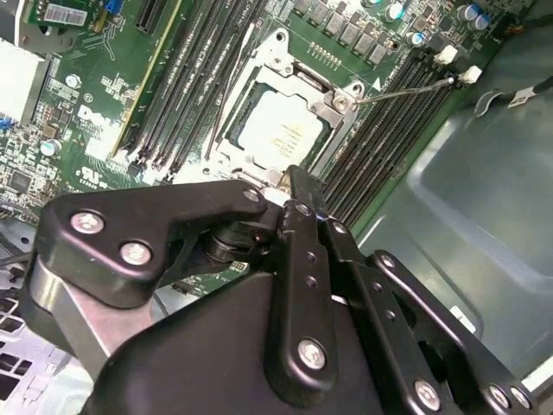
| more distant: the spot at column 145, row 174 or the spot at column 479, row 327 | the spot at column 145, row 174 |
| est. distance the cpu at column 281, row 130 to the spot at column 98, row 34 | 11.9 centimeters |
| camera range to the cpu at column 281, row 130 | 21.6 centimeters |
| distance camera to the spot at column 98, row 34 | 19.4 centimeters |
